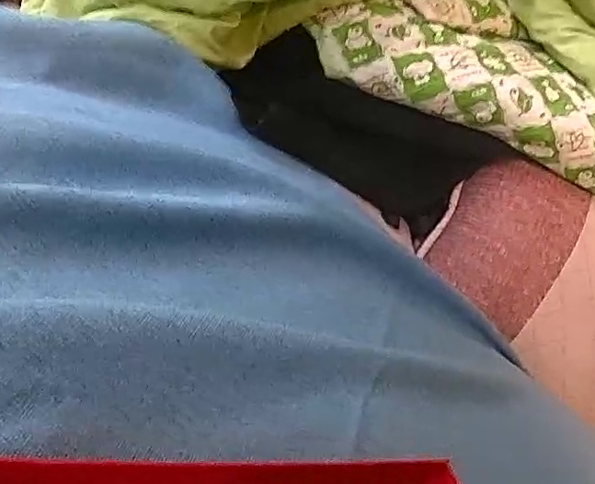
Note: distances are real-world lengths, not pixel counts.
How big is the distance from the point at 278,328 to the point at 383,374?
80 mm

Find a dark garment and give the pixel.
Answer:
(354, 139)

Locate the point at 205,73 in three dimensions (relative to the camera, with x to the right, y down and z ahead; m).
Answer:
(-0.067, -0.135, 0.428)

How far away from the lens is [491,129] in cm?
48.5

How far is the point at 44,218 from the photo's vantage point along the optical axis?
244 millimetres

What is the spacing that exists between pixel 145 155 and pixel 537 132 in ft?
1.114

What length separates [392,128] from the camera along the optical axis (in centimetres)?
50.3

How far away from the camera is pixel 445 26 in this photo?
1.627 feet

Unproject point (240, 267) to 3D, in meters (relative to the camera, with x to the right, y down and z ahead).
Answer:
(-0.032, 0.014, 0.314)

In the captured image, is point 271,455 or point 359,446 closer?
point 271,455

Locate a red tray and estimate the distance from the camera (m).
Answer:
[5, 479], 0.126 m

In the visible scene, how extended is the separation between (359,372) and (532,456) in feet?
0.567

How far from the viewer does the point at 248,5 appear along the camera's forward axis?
0.440 meters

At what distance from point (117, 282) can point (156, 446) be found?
83 mm

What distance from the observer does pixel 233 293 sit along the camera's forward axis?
29.4 cm

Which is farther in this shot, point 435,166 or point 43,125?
point 435,166

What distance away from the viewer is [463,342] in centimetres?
44.0

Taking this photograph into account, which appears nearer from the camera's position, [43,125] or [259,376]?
[259,376]

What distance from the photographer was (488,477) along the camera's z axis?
31.7 centimetres
